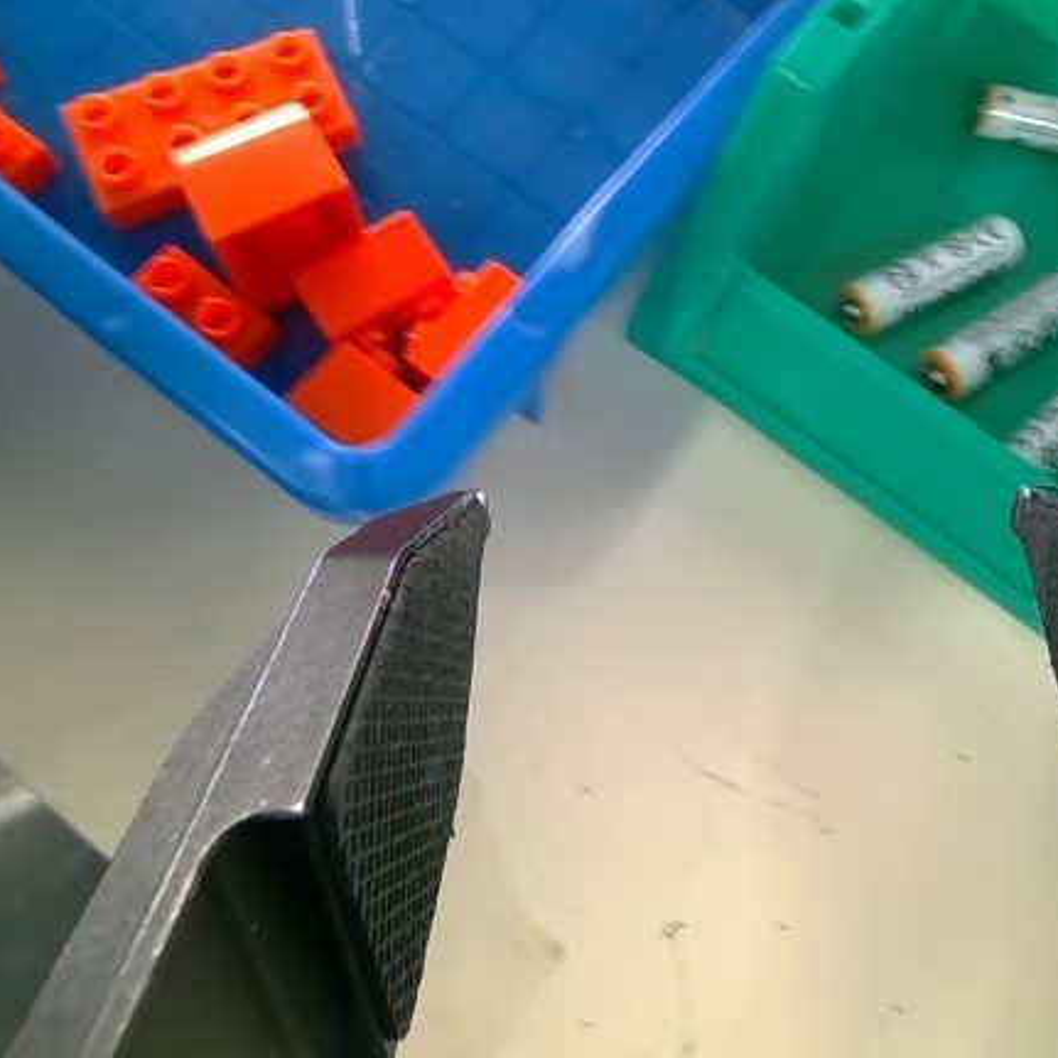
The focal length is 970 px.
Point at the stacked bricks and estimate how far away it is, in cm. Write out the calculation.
Pixel: (308, 202)
Edges: (236, 126), (304, 270)
Apparent size = √((304 − 236)² + (270 − 126)²) = 159 px
Actual size ≈ 3.3 cm
Depth = focal length × actual size / apparent size = 970 × 3.3 / 159 = 20.1 cm
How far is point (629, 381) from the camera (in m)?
0.234
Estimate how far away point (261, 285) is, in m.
0.211
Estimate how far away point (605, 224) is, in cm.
17.7
